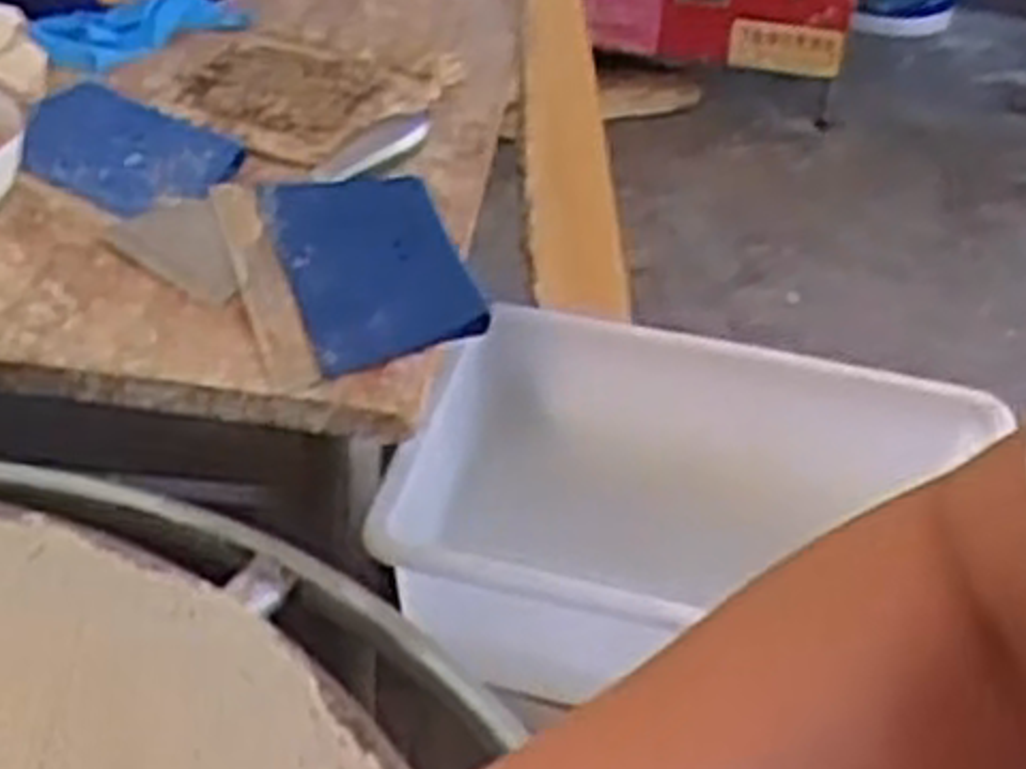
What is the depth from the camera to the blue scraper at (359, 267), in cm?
91.0
